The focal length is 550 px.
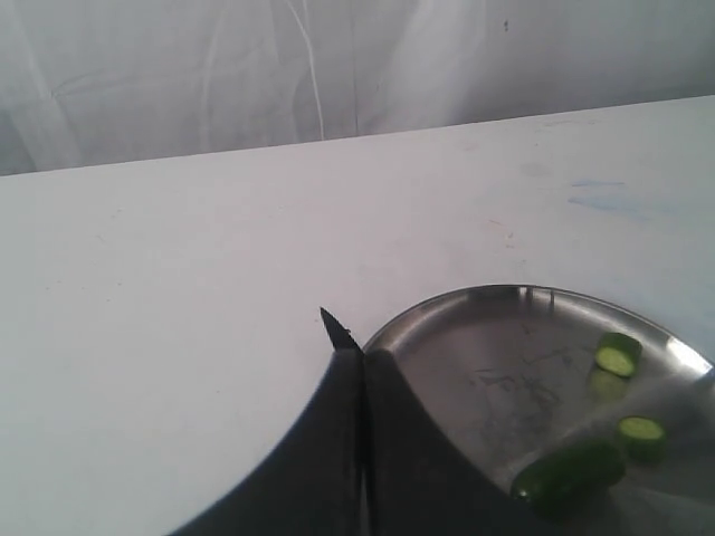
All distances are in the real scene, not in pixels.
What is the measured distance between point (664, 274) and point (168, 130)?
57.3 cm

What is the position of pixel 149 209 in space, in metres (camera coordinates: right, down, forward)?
(-0.227, -0.037, 0.607)

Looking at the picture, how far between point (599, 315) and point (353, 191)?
299 millimetres

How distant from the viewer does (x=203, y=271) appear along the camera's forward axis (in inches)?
19.99

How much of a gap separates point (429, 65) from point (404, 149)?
0.108m

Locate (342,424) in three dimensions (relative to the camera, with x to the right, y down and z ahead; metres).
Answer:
(-0.002, 0.028, 0.085)

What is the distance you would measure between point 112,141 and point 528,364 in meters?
0.568

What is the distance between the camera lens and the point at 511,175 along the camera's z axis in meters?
0.638

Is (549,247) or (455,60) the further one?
(455,60)

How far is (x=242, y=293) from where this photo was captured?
1.572ft

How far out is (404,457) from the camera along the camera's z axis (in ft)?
0.250

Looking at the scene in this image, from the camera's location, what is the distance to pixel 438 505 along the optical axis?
0.212 feet

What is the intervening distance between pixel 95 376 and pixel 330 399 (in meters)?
0.371

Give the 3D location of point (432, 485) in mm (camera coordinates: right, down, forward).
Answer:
(10, 30, 69)

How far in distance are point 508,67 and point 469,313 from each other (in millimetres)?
418

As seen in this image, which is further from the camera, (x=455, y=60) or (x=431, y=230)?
(x=455, y=60)

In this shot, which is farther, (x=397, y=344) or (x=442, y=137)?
(x=442, y=137)

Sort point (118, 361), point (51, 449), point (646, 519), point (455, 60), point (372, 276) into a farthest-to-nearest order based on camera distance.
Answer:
point (455, 60) → point (372, 276) → point (118, 361) → point (51, 449) → point (646, 519)

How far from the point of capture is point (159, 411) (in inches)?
14.86

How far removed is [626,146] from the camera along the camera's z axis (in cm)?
68.5

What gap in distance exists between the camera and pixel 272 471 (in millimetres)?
73

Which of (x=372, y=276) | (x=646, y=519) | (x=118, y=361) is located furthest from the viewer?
(x=372, y=276)

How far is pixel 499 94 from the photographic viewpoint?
0.742m
